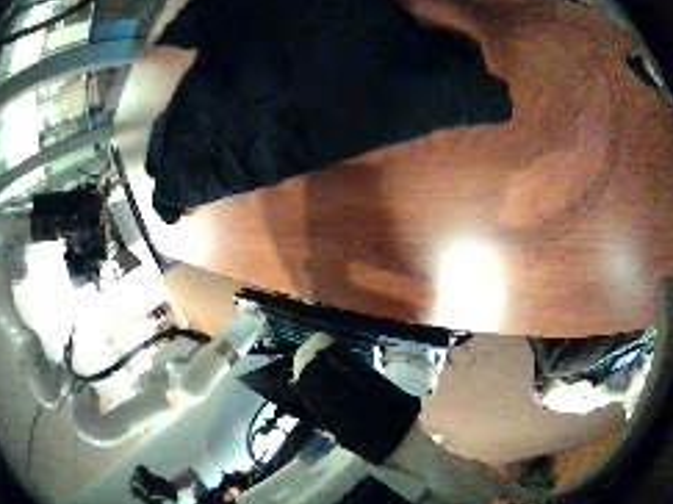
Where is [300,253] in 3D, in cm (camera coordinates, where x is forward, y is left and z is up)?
(29.4, 5.1, -0.2)

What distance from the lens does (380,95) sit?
0.405 ft

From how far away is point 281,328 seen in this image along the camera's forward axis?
0.563 m

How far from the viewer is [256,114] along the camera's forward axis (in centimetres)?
18.3

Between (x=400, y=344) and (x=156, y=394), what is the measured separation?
0.594 m

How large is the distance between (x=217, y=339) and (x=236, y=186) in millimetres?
473

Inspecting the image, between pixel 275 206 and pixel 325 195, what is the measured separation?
8.2cm

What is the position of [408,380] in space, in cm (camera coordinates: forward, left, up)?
(36.1, -14.2, -24.8)

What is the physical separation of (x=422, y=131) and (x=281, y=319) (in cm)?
53.3

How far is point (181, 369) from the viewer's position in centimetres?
40.9

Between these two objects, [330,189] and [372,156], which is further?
[330,189]

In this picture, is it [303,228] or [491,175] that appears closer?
[491,175]

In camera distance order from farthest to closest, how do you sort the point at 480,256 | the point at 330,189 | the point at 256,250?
the point at 256,250 > the point at 330,189 > the point at 480,256

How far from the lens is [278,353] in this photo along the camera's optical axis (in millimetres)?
629

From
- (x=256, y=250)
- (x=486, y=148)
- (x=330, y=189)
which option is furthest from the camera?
(x=256, y=250)

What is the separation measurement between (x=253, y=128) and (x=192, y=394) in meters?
0.584

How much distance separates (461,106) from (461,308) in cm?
20.4

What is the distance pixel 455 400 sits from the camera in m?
1.469

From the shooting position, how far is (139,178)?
49.0 cm

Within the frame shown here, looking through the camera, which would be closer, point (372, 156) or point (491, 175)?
point (491, 175)

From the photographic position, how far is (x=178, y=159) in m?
0.274

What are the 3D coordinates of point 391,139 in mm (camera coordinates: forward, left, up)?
(142, -43, 83)

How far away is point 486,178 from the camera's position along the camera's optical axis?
0.148m
